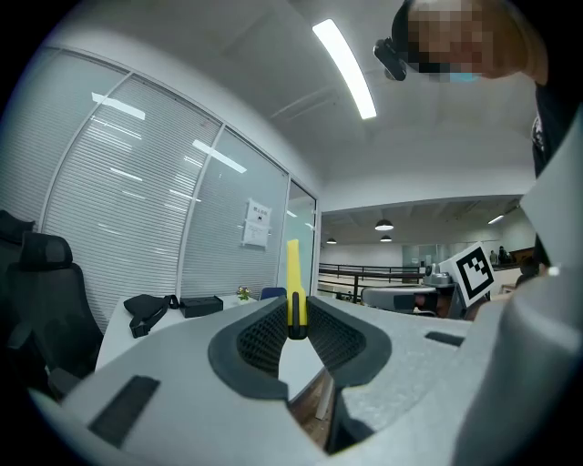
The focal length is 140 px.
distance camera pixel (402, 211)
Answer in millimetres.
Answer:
about 4200 mm
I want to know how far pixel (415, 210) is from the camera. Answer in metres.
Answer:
about 4.121 m
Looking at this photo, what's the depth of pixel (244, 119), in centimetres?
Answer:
about 127.9 cm
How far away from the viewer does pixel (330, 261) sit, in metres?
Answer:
about 5.290 m
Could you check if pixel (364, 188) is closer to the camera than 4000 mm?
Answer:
yes
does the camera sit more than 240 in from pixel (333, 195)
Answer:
no
